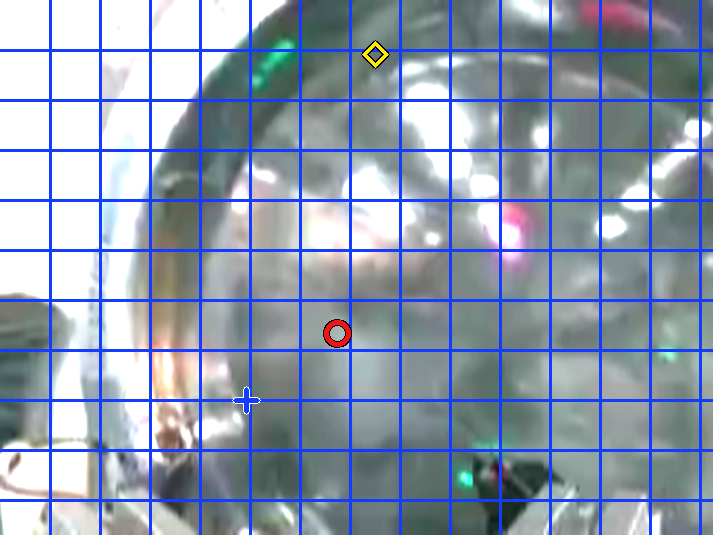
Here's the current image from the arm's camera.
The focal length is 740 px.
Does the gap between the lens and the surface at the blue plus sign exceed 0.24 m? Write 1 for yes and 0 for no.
1
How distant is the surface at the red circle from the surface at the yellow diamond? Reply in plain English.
Going straight from the surface at the yellow diamond to the surface at the red circle covers 0.182 m.
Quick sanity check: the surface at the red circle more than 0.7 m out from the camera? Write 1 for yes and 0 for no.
0
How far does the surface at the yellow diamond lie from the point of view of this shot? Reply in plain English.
From the viewpoint of this photo, the surface at the yellow diamond is 0.448 m away.
